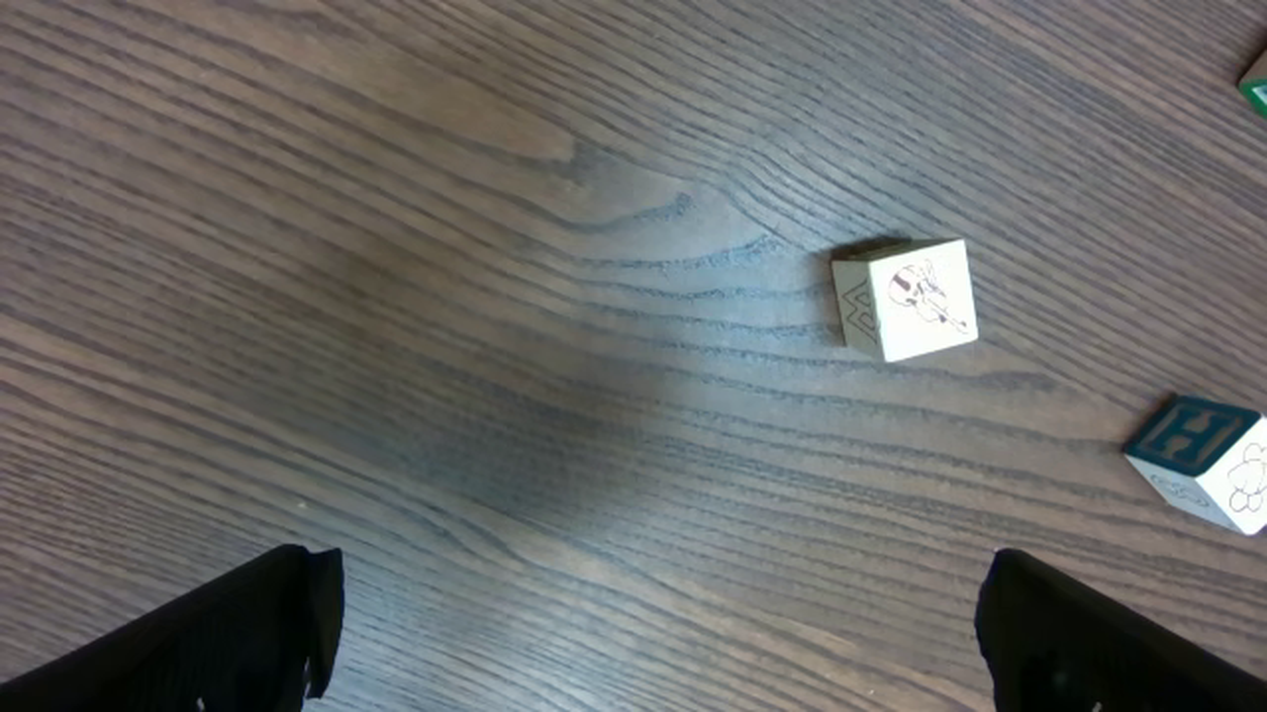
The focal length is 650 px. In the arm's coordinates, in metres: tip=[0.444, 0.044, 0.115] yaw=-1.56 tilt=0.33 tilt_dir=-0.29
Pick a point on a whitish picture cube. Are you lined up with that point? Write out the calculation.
Whitish picture cube: pixel (903, 285)
Where the gripper would land: (596, 408)
Offset right in the image ≈ 0.088 m
Offset up in the image ≈ 0.043 m
Image right, in the arm's axes = (cos(yaw), sin(yaw)) = (cos(-1.56), sin(-1.56)) = (0.011, -1.000)
Image up, in the arm's axes = (-sin(yaw), cos(yaw)) = (1.000, 0.011)
Move = offset right * image right + offset up * image up = 0.088 * (0.011, -1.000) + 0.043 * (1.000, 0.011) = (0.044, -0.088) m
New position = tip + move = (0.444, 0.044) + (0.044, -0.088) = (0.488, -0.044) m
Distance to move = sqrt(0.044^2 + (-0.088)^2) = 0.098 m
Lined up (within 0.02 m)? 0.098 >= 0.02, so no
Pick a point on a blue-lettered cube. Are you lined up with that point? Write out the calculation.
Blue-lettered cube: pixel (1198, 445)
Where the gripper would land: (596, 408)
Offset right in the image ≈ 0.204 m
Offset up in the image ≈ -0.010 m
Image right, in the arm's axes = (cos(yaw), sin(yaw)) = (cos(-1.56), sin(-1.56)) = (0.011, -1.000)
Image up, in the arm's axes = (-sin(yaw), cos(yaw)) = (1.000, 0.011)
Move = offset right * image right + offset up * image up = 0.204 * (0.011, -1.000) + (-0.010) * (1.000, 0.011) = (-0.008, -0.204) m
New position = tip + move = (0.444, 0.044) + (-0.008, -0.204) = (0.436, -0.160) m
Distance to move = sqrt((-0.008)^2 + (-0.204)^2) = 0.204 m
Lined up (within 0.02 m)? 0.204 >= 0.02, so no
